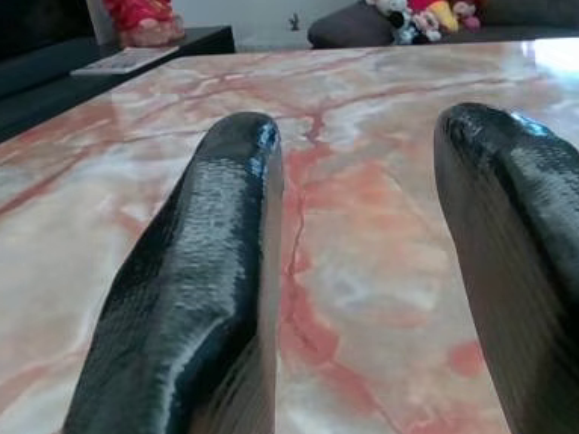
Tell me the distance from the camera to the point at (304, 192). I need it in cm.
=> It's roughly 45.4 cm from the lens.
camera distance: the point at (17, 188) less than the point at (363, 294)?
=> No
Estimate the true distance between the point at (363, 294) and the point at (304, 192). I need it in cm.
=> Just about 13.8 cm.
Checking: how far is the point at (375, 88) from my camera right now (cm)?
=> 67.4 cm, roughly.
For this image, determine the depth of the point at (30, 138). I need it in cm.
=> Estimated at 68.3 cm.
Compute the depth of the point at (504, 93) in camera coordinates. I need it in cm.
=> I'd say 60.6 cm.
